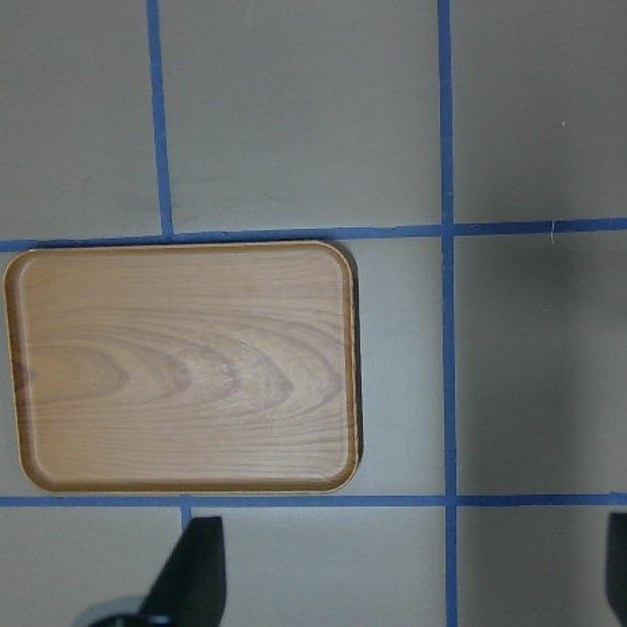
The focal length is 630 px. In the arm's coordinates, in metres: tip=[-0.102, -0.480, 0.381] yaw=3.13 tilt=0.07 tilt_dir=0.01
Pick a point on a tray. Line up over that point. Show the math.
Tray: at (179, 369)
Going straight down, the gripper lands at: (408, 322)
Error right in the picture ≈ -0.204 m
Error up in the picture ≈ -0.040 m
Picture right, in the arm's axes = (cos(yaw), sin(yaw)) = (cos(3.13), sin(3.13)) = (-1.000, 0.012)
Picture up, in the arm's axes = (-sin(yaw), cos(yaw)) = (-0.012, -1.000)
Move = error right × picture right + error up × picture up = -0.204 × (-1.000, 0.012) + (-0.040) × (-0.012, -1.000) = (0.204, 0.038) m
Goal = tip + move = (-0.102, -0.480) + (0.204, 0.038) = (0.102, -0.442) m
Distance to move = √(0.204² + 0.038²) = 0.208 m
Already lined up (within 0.02 m)? 0.208 ≥ 0.02, so no
